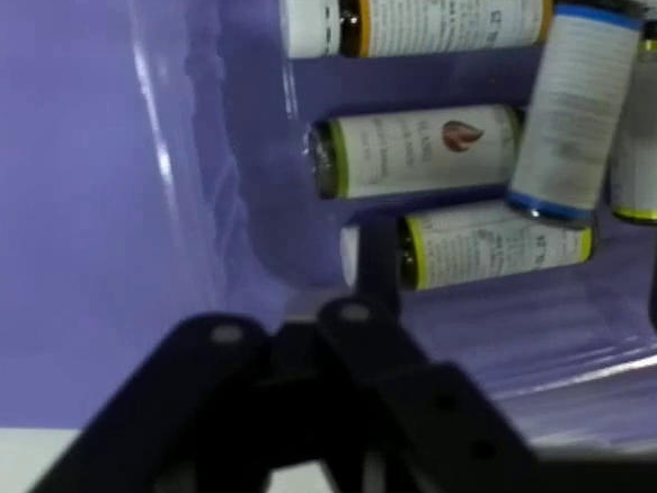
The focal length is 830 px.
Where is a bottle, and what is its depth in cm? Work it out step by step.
Pixel: (580, 88)
Edge pixels: (540, 68), (626, 90)
Span in pixels = √((626 - 540)² + (90 - 68)²) = 89 px
Real span ≈ 2.4 cm
Depth = focal length × real span / span in pixels = 830 × 2.4 / 89 = 22.4 cm
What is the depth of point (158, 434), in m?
0.10
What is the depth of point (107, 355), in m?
0.25
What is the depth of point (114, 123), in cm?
23.8
